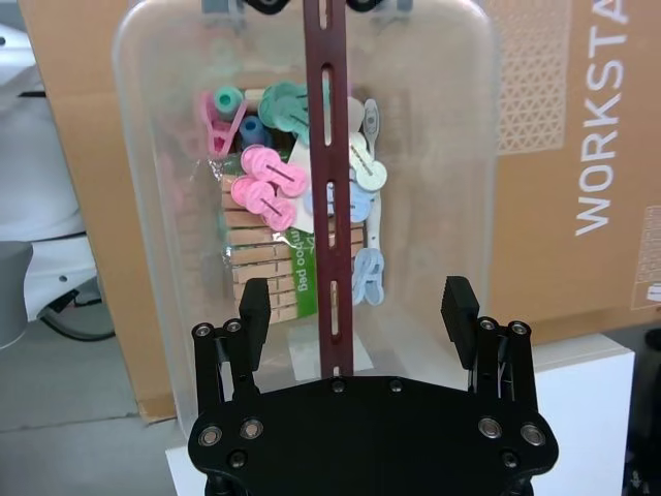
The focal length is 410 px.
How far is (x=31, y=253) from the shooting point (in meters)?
0.37

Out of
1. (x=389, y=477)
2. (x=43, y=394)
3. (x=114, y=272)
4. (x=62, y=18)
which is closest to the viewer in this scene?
(x=389, y=477)

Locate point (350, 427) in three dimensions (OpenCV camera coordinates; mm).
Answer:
(6, 48, 109)

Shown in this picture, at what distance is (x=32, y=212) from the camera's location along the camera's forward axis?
46.1cm

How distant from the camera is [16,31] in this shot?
16.41 inches

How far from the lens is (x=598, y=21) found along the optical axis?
14.78 inches

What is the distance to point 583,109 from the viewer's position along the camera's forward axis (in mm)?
395

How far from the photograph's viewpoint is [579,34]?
376mm

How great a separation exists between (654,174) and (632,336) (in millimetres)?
899

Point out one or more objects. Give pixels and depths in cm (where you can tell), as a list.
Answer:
- tub wall [156, 259]
- bar [333, 207]
- pegs [279, 169]: 30.8 cm

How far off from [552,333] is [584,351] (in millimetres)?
38

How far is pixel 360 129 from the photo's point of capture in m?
0.34

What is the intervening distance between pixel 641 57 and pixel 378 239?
314 mm

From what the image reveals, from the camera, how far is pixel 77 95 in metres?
0.33

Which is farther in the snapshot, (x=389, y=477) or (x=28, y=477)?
(x=28, y=477)

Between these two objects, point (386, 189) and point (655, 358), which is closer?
point (386, 189)

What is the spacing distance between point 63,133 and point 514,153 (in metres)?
0.41

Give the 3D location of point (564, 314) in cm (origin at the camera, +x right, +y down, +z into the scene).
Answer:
(26.9, 7.5, 45.8)
